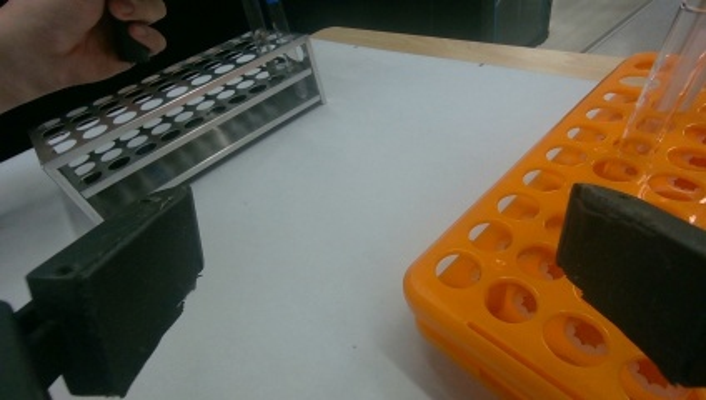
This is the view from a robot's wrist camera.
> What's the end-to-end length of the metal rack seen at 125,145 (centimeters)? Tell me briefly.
About 24.1 cm, I think.
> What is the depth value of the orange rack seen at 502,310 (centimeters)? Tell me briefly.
Roughly 13.4 cm from the viewpoint.
